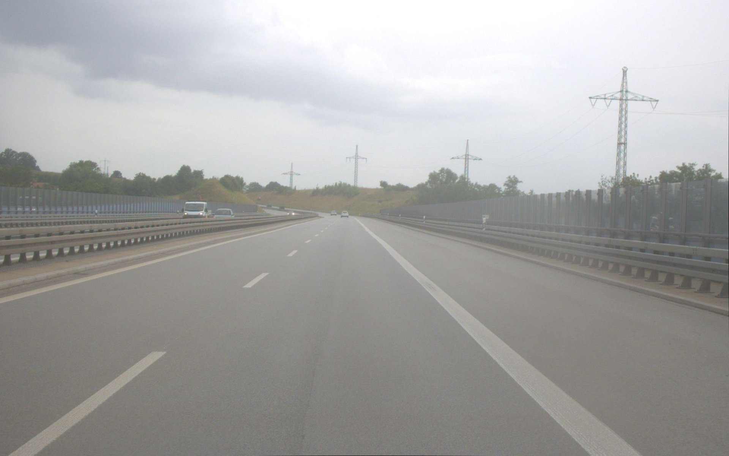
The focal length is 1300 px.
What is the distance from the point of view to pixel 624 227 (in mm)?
37768

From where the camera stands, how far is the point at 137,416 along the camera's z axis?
9.48 metres

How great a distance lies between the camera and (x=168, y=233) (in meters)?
51.1

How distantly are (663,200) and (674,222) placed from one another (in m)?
1.71

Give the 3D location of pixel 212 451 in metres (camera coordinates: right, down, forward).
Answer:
(-0.93, 1.41, 8.12)

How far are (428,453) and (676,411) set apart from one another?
266 cm

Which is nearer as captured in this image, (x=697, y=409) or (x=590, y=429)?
(x=590, y=429)

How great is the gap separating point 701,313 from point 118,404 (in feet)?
38.6

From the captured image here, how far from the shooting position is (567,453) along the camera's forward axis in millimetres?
8090

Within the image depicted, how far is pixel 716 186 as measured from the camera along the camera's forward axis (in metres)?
27.9

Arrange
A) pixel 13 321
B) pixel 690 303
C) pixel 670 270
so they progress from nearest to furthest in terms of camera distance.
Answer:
pixel 13 321 → pixel 690 303 → pixel 670 270

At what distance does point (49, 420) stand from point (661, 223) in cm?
2644

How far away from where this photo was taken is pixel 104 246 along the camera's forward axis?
125 ft

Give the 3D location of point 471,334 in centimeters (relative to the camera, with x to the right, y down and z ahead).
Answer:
(133, 133, 1573)

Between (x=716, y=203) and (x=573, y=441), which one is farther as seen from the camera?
(x=716, y=203)

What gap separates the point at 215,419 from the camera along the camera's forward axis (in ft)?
30.8

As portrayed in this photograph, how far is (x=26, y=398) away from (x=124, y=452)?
8.13 ft

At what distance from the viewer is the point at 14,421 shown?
9.04 metres

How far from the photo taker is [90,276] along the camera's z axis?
27698 millimetres

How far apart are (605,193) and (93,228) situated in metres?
16.2

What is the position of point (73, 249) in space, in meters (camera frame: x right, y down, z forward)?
(-7.54, 0.69, 33.99)

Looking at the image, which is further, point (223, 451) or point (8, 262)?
point (8, 262)

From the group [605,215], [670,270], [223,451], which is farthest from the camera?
[605,215]
